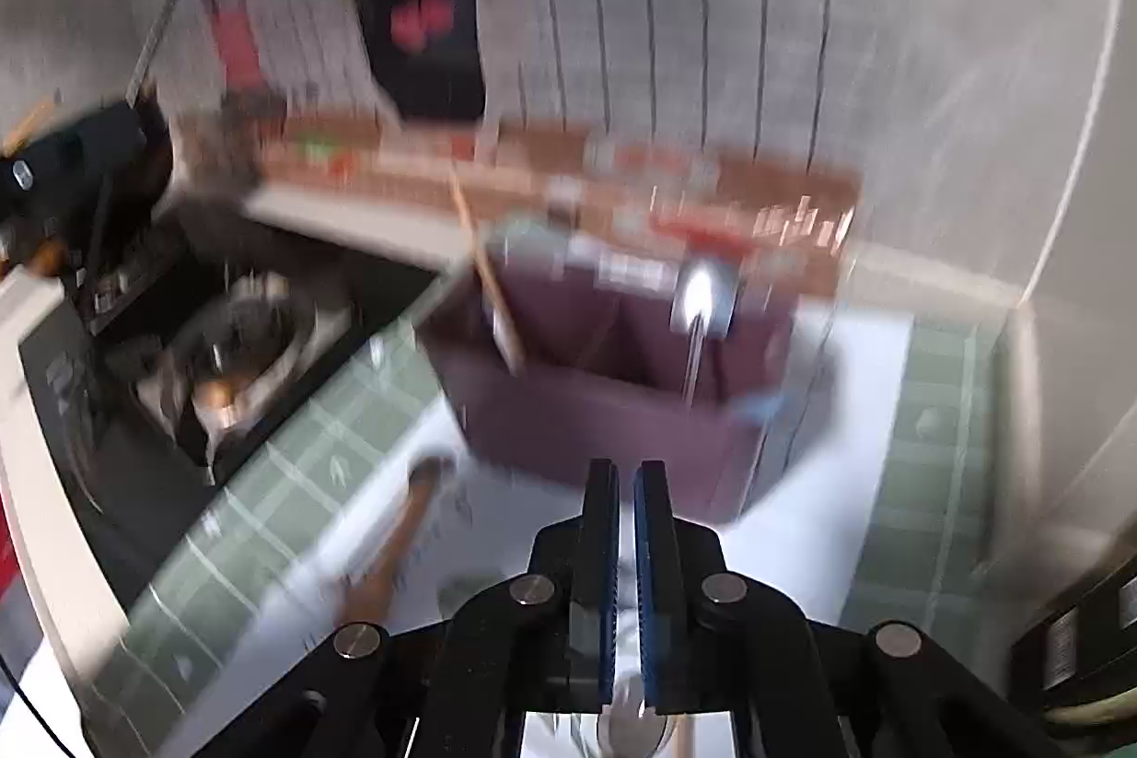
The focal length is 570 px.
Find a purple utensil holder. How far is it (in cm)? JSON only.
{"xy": [599, 388], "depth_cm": 25.3}
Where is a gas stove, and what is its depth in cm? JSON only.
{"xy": [165, 375], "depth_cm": 41.6}
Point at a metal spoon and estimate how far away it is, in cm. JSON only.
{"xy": [630, 733], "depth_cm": 22.7}
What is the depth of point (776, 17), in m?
0.316
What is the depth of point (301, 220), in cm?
61.7
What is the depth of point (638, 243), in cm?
47.8
